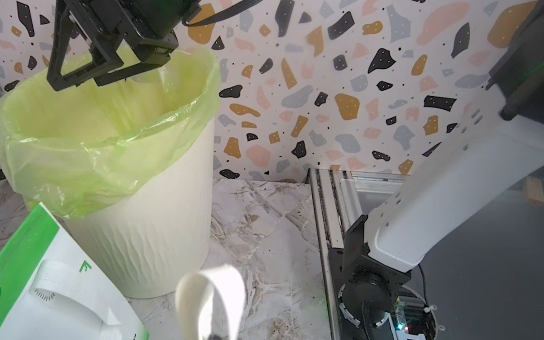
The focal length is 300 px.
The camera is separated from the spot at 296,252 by 57.1 cm.
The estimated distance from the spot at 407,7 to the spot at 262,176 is 40.7 cm.
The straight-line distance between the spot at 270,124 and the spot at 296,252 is 25.6 cm.
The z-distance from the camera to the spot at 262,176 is 75.7 cm.
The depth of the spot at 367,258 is 40.5 cm.
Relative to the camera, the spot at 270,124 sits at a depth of 67.0 cm.
